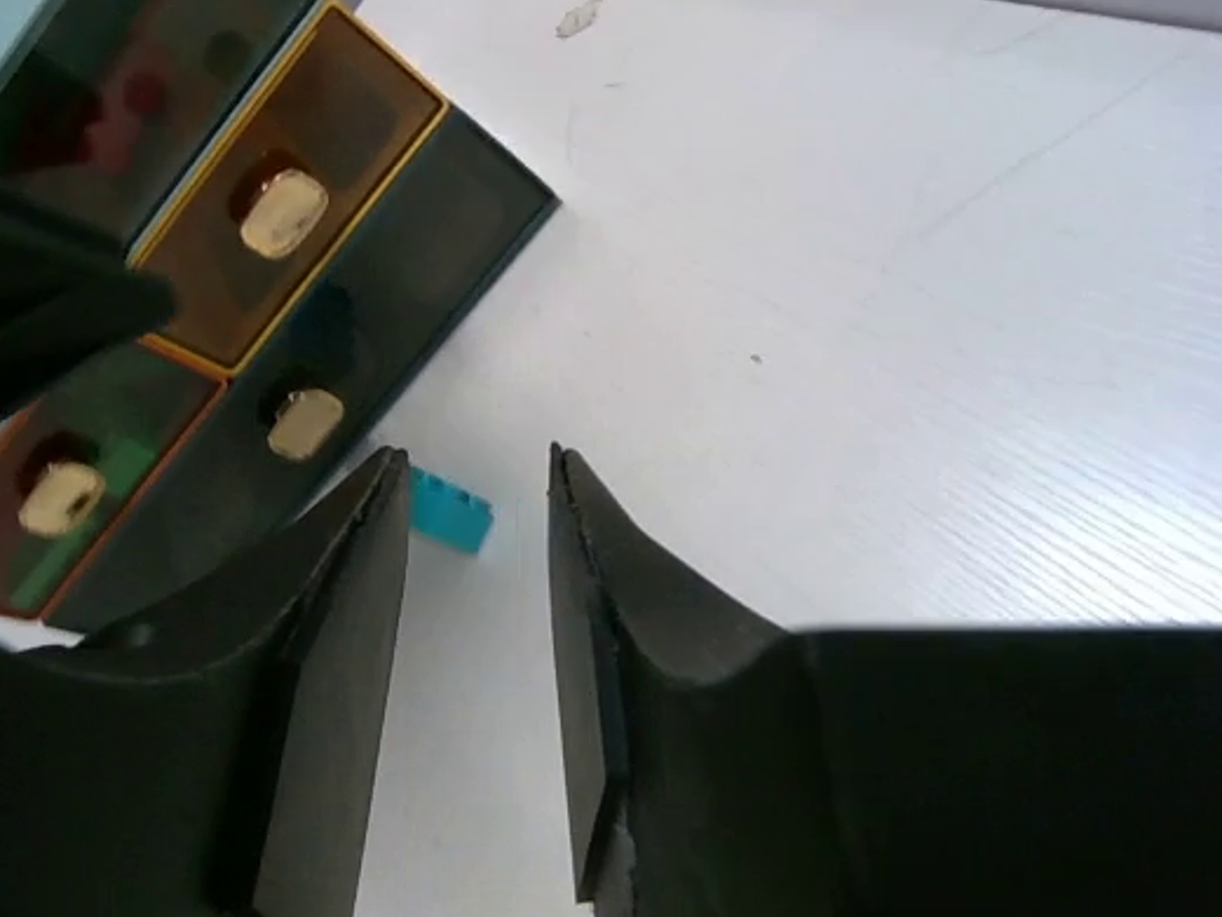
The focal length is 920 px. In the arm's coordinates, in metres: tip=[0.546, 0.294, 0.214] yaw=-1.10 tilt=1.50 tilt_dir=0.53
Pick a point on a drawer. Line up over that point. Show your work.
Drawer: at (324, 130)
Spot straight below the gripper: (883, 708)
Error right in the picture: about -0.142 m
Error up in the picture: about 0.230 m
Picture right, in the arm's axes = (cos(yaw), sin(yaw)) = (cos(-1.10), sin(-1.10)) = (0.454, -0.891)
Picture up, in the arm's axes = (-sin(yaw), cos(yaw)) = (0.891, 0.454)
Move = error right * picture right + error up * picture up = -0.142 * (0.454, -0.891) + 0.230 * (0.891, 0.454) = (0.140, 0.231) m
Target = tip + move = (0.546, 0.294) + (0.140, 0.231) = (0.686, 0.525) m
Distance to move = sqrt(0.140^2 + 0.231^2) = 0.270 m
Lined up before the move (within 0.02 m)? 0.270 >= 0.02, so no
